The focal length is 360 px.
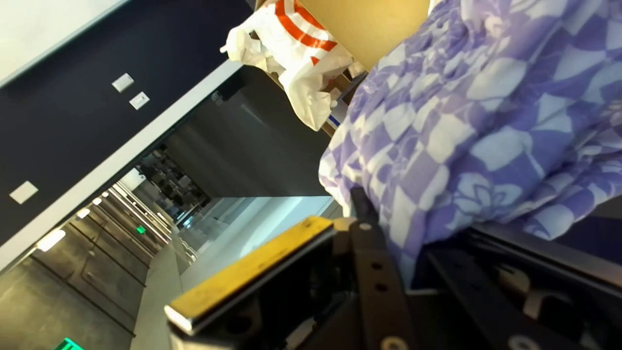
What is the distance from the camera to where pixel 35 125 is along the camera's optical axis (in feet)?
6.946

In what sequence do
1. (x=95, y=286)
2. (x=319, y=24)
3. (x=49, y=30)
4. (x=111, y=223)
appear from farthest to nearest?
(x=111, y=223) > (x=95, y=286) > (x=49, y=30) > (x=319, y=24)

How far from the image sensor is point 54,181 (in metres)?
2.212

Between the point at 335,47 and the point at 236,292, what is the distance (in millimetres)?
746

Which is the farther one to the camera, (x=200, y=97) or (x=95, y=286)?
(x=95, y=286)

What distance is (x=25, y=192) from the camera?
7.077ft

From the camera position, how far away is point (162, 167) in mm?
6926

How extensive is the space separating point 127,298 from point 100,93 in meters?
5.251

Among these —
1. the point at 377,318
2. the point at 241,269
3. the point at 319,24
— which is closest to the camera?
the point at 377,318

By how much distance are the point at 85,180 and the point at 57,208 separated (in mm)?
233

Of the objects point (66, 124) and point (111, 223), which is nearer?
point (66, 124)

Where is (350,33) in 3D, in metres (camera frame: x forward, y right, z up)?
(0.751, 0.081, 0.301)

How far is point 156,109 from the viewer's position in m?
2.449

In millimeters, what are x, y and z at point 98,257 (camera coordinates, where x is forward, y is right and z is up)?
(6519, -3884, -1499)

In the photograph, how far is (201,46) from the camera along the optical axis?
249.5 cm

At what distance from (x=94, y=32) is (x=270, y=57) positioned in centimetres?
182.0

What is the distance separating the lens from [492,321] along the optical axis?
79mm

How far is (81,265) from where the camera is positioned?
6.021m

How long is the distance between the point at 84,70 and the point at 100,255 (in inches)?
216.70

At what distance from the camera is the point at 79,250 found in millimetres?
6270

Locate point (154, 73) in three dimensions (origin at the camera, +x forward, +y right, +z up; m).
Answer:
(2.385, -1.048, 0.687)

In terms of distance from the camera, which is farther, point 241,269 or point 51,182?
point 51,182

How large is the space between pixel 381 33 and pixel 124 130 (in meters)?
2.143
